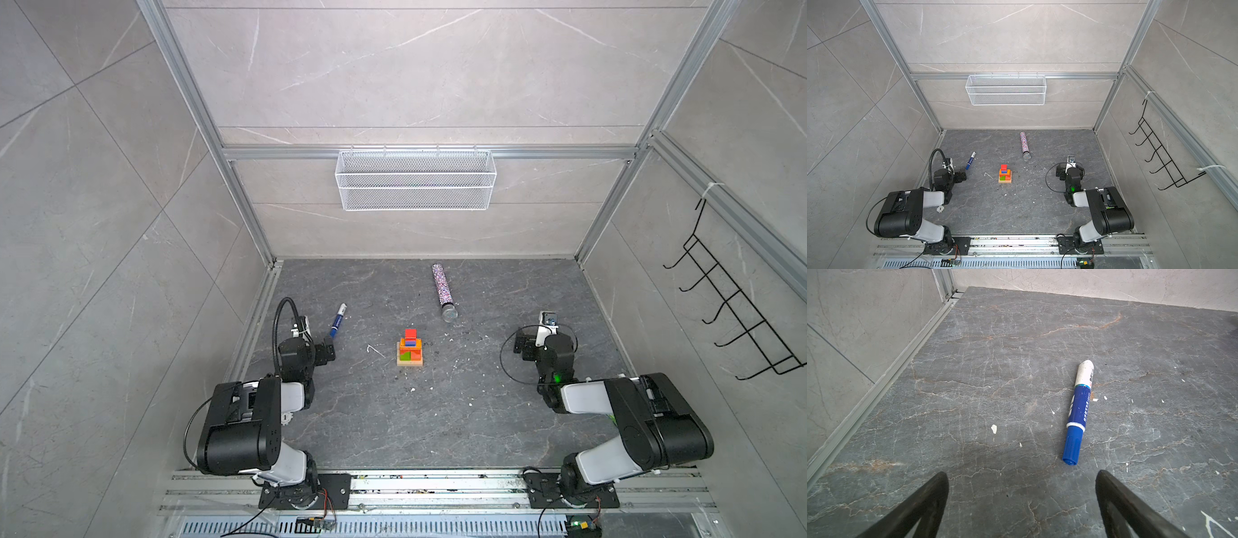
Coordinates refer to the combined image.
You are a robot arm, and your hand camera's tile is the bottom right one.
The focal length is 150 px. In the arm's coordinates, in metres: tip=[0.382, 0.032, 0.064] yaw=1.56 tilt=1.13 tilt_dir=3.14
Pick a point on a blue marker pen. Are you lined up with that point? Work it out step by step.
Blue marker pen: pixel (1077, 418)
Where the gripper would land if lowered straight down: (1021, 495)
Gap right in the picture ≈ 0.058 m
Gap up in the picture ≈ 0.062 m
Picture right, in the arm's axes = (cos(yaw), sin(yaw)) = (cos(1.56), sin(1.56)) = (0.011, 1.000)
Picture up, in the arm's axes = (-sin(yaw), cos(yaw)) = (-1.000, 0.011)
Move = gap right * picture right + gap up * picture up = 0.058 * (0.011, 1.000) + 0.062 * (-1.000, 0.011) = (-0.061, 0.059) m
New position = tip + move = (0.382, 0.032) + (-0.061, 0.059) = (0.321, 0.091) m
Distance to move = sqrt((-0.061)^2 + 0.059^2) = 0.085 m
Lined up (within 0.02 m)? 0.085 >= 0.02, so no
